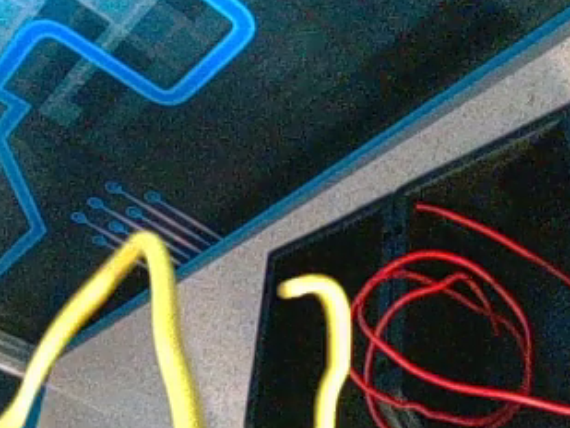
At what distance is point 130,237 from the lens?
0.82 meters

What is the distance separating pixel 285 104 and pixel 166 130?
0.12 meters

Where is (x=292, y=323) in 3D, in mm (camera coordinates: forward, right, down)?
(530, 4, 80)

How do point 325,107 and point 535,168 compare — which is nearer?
point 535,168

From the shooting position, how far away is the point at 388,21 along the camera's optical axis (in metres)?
0.59

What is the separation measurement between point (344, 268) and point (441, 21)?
8.24 inches

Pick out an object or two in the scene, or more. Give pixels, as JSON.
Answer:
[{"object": "cable", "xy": [178, 362]}]

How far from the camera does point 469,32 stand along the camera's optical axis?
1.962ft

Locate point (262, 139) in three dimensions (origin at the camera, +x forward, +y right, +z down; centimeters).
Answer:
(69.5, -2.3, -7.0)

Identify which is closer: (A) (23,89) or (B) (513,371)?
(B) (513,371)

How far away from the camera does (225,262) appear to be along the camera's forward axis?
0.76 m

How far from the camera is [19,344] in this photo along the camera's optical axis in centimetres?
101.9

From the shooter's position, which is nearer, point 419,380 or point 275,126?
point 419,380

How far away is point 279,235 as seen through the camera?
704 millimetres

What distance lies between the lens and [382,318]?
42.5 centimetres

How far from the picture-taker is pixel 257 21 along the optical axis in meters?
0.59

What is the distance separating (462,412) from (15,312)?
0.73 m

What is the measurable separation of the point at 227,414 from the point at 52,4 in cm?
38.0
